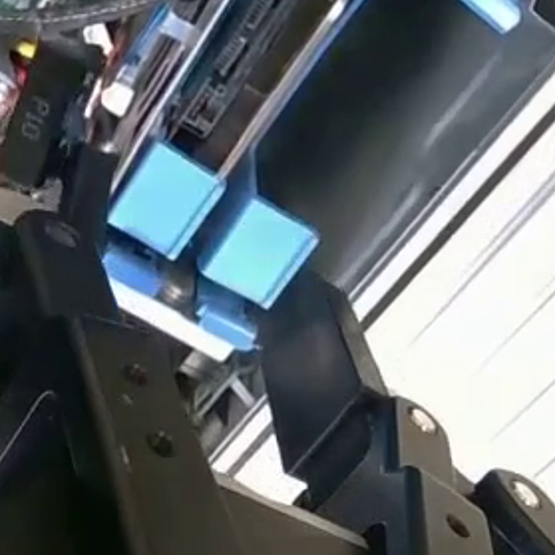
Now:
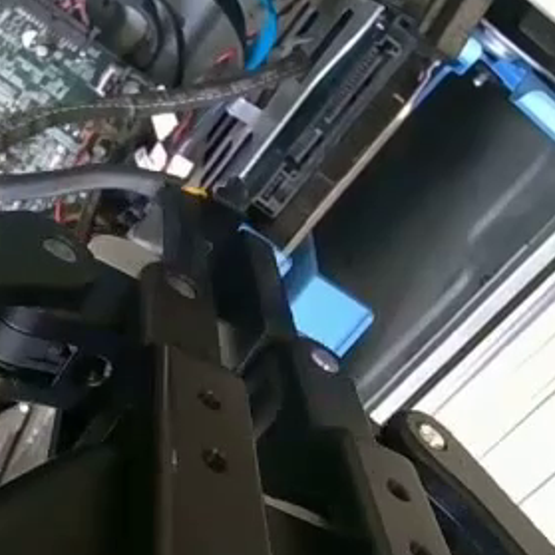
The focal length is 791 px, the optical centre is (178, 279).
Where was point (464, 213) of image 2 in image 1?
[417, 123]
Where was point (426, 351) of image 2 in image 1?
[376, 272]
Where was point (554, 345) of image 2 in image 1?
[534, 261]
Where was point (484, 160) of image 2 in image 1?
[437, 64]
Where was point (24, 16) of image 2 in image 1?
out of view
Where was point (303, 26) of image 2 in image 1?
out of view
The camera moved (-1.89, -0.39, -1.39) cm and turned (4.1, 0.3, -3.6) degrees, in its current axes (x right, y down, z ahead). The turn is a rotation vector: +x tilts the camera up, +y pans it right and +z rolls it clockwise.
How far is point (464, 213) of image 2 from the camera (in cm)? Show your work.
Match in image 1: (417, 123)
Lens distortion: small
Without the rotation = (417, 123) rotated by (-4.1, -0.3, 3.6) degrees = (417, 196)
Shift in x = 417 - 464 = -47 px
Pixels from centre = 417 - 178 = 239 px
Depth = (focal length · move right - pixels from centre · move ahead) / shift = (791 · (-1.89) - 239 · (-1.39)) / (-47) = (-1494.99 - (-332.21)) / (-47) = -1162.78 / (-47) = 24.7 cm
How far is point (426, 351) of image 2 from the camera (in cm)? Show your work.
Match in image 1: (376, 272)
Lens distortion: small
Without the rotation = (376, 272) rotated by (-4.1, -0.3, 3.6) degrees = (370, 341)
Shift in x = 370 - 426 = -56 px
Pixels from centre = 370 - 178 = 192 px
Depth = (focal length · move right - pixels from centre · move ahead) / shift = (791 · (-1.89) - 192 · (-1.39)) / (-56) = (-1494.99 - (-266.88)) / (-56) = -1228.11 / (-56) = 21.9 cm
